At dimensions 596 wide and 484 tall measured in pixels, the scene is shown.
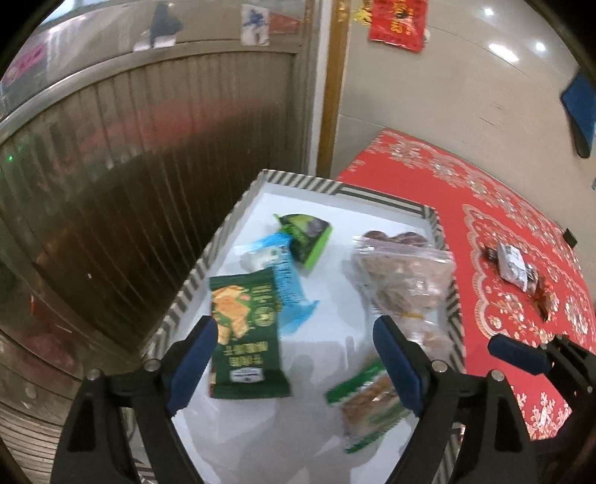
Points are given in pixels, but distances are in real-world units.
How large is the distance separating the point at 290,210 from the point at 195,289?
150mm

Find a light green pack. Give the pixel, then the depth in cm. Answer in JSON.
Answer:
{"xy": [308, 235], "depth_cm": 20.3}

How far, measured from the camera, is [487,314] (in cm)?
19.0

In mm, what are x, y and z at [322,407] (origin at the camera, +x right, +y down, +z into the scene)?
(20, 108, 138)

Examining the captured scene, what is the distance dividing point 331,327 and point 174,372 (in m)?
0.138

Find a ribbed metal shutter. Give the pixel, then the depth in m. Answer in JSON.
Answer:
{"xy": [130, 167], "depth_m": 0.216}

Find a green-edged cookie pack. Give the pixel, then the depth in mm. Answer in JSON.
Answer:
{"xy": [369, 401], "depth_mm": 109}

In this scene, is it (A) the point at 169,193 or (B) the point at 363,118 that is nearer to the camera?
(A) the point at 169,193

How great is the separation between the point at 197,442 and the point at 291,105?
633 mm

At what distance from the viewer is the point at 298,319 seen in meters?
0.173

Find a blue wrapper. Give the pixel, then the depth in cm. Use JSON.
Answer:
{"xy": [286, 283], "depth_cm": 17.1}

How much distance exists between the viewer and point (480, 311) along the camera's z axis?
19.3 cm

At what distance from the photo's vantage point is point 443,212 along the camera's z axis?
307 millimetres

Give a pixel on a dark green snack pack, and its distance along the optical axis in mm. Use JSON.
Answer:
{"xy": [243, 331], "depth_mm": 147}

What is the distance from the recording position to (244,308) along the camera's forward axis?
15.7 cm

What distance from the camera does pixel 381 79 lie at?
496 millimetres

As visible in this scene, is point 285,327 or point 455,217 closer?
point 285,327

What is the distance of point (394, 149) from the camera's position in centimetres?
45.3

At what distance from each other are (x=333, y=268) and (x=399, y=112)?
62.5 cm

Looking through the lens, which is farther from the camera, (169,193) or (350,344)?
(169,193)

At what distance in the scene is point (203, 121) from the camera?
0.288m

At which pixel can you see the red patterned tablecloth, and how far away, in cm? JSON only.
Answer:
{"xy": [465, 208], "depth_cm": 32.5}

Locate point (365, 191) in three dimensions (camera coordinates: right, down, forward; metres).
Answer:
(0.085, -0.077, 0.257)
